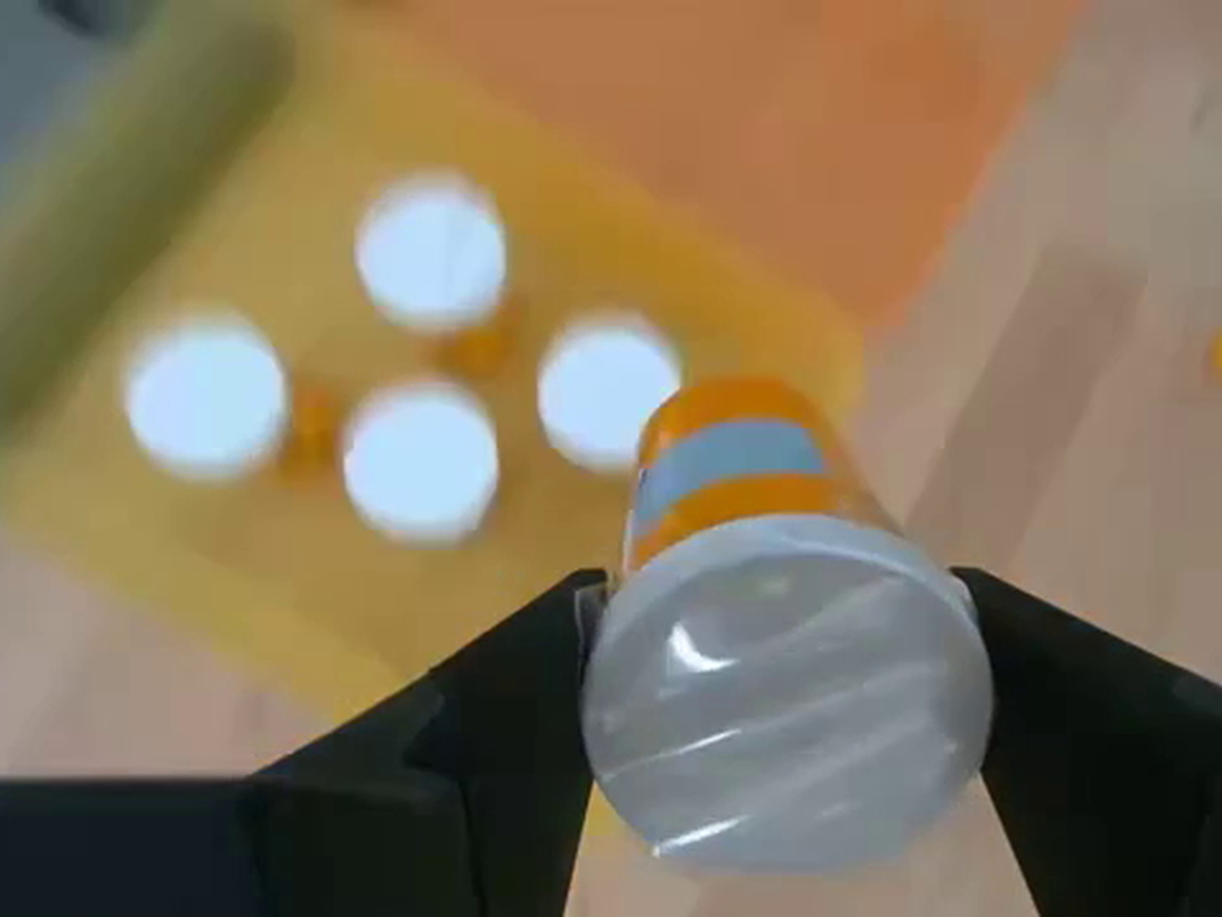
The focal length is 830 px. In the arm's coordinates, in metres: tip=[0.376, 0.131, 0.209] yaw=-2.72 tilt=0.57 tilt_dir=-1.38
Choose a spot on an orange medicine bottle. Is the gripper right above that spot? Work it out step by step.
Orange medicine bottle: pixel (739, 472)
Where the gripper would land: (782, 610)
Offset right in the image ~ -0.007 m
Offset up in the image ~ 0.016 m
Image right, in the arm's axes = (cos(yaw), sin(yaw)) = (cos(-2.72), sin(-2.72)) = (-0.912, -0.409)
Image up, in the arm's axes = (-sin(yaw), cos(yaw)) = (0.409, -0.912)
Move = offset right * image right + offset up * image up = -0.007 * (-0.912, -0.409) + 0.016 * (0.409, -0.912) = (0.013, -0.012) m
Target = tip + move = (0.376, 0.131) + (0.013, -0.012) = (0.389, 0.119) m
Distance to move = sqrt(0.013**2 + (-0.012)**2) = 0.018 m
Lined up (within 0.02 m)? 0.018 < 0.02, so yes
